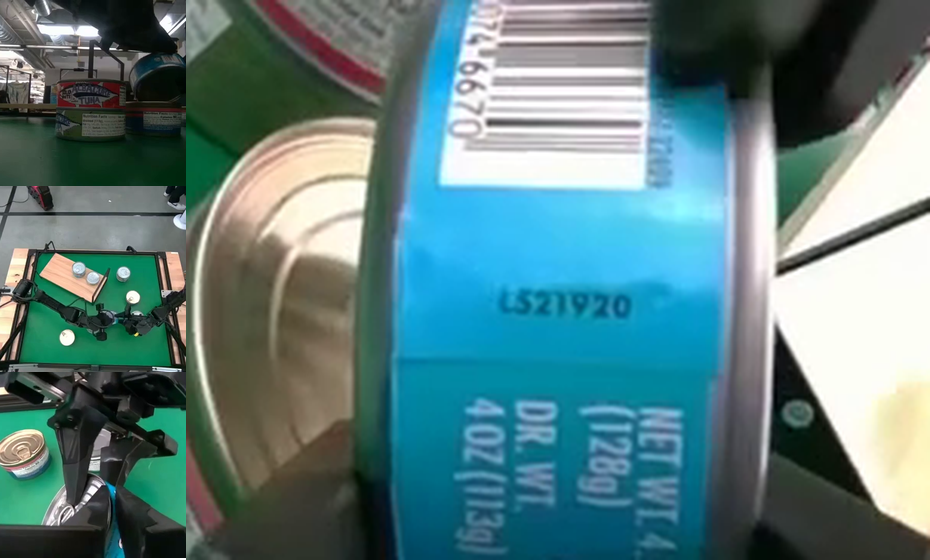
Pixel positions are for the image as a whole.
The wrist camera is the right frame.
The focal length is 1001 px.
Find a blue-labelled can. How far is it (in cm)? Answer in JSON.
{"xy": [568, 309], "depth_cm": 8.0}
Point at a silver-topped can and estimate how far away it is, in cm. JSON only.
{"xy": [215, 339], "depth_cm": 12.1}
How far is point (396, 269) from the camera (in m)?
0.082
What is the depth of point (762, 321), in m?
0.079
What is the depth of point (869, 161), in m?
0.368
